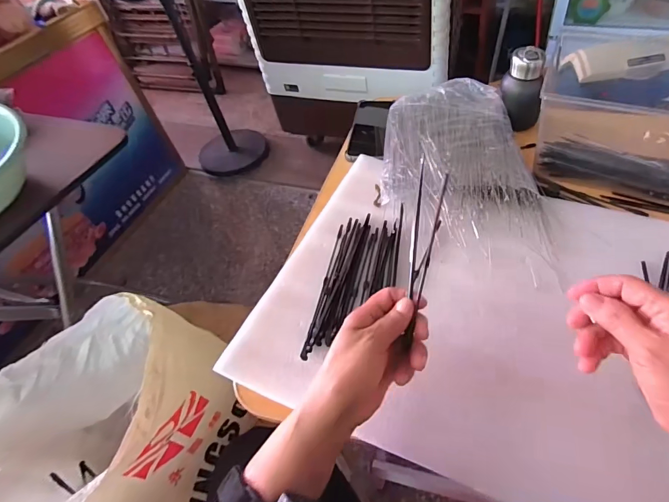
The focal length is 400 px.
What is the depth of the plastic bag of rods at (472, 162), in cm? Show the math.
Opposite edges: (394, 102), (537, 285)
Actual span ≈ 33.5 cm
Apparent span = √((537 - 394)² + (285 - 102)²) = 232 px
Depth = focal length · actual span / apparent span = 400 · 33.5 / 232 = 57.8 cm
